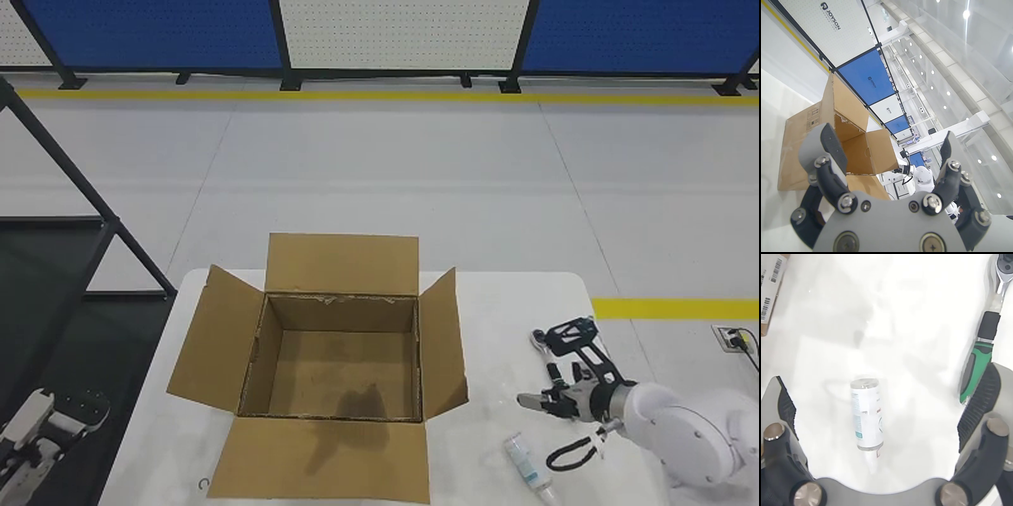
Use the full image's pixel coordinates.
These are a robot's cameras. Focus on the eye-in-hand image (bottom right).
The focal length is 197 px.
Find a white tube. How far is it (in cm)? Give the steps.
Pixel: (867, 414)
Opposite edges: (864, 378), (872, 473)
Span in the image = sqrt((872 - 864)^2 + (473 - 378)^2) = 95 px
Actual span ≈ 14.0 cm
Depth = focal length * actual span / span in the image = 197 * 14.0 / 95 = 29.0 cm
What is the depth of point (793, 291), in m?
0.28
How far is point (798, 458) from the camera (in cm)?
7.5
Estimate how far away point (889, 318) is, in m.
0.27
